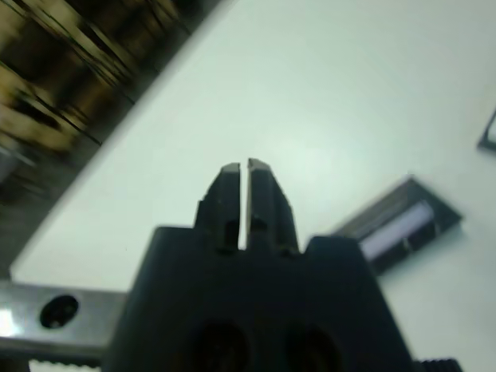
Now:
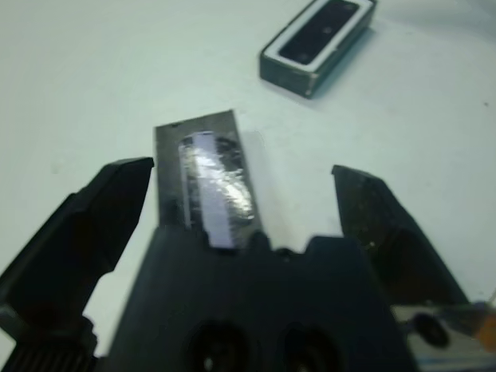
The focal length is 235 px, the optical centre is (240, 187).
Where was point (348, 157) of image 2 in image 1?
out of view
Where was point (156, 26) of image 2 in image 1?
[345, 105]
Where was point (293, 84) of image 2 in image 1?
out of view
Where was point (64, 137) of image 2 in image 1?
[307, 214]
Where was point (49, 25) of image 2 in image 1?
[245, 114]
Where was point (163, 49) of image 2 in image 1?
[361, 128]
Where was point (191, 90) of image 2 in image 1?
[407, 167]
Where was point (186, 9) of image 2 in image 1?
[369, 82]
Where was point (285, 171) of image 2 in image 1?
out of view
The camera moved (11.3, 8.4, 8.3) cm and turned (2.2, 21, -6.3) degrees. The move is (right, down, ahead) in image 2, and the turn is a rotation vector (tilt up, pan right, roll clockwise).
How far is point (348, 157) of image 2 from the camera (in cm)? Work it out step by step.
Match in image 1: out of view, so can't triangulate
Estimated depth ~ 15.3 cm
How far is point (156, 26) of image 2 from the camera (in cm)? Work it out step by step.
Match in image 1: (345, 105)
Lens distortion: small
Corrected for the turn = (345, 105) rotated by (-2.2, -21, 6.3) degrees = (259, 128)
Parallax in x = 259 - 156 = 103 px
Pixels from centre = 259 - 240 = 19 px
Depth = (focal length * move right - pixels from centre * move ahead) / parallax = (235 * 11.3 - 19 * 8.3) / 103 = (2655.5 - 157.7) / 103 = 2497.8 / 103 = 24.3 cm
